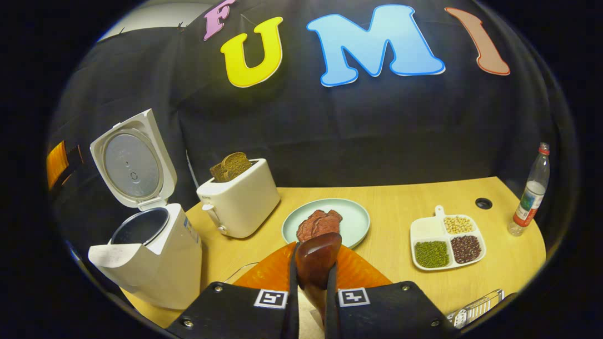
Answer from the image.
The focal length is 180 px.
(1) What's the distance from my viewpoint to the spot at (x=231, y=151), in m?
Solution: 0.704
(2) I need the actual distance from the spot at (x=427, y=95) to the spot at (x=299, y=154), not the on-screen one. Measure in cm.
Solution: 43.4
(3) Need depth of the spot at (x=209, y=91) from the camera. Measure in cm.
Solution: 62.5
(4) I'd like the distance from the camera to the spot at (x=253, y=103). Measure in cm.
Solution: 56.7
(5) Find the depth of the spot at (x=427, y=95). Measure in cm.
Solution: 32.8
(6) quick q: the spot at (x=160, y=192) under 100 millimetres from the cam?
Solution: nope
